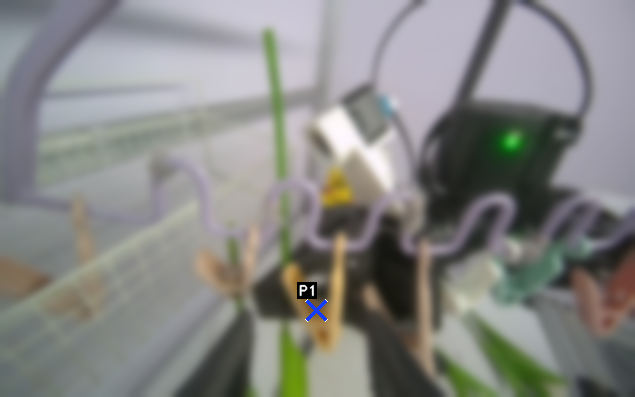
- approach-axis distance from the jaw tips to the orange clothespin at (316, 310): 20 mm
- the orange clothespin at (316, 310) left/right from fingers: right: 2 mm
